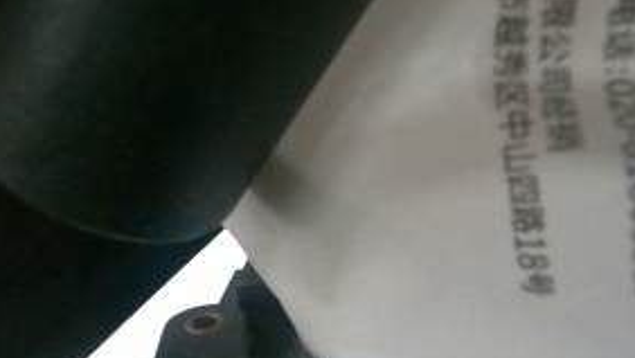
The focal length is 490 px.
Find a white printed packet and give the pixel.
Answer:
[579, 221]

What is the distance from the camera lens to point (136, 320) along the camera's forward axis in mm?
395

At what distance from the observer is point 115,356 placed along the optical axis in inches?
14.23

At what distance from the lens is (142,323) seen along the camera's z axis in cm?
38.9

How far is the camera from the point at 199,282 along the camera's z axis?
41.2 centimetres
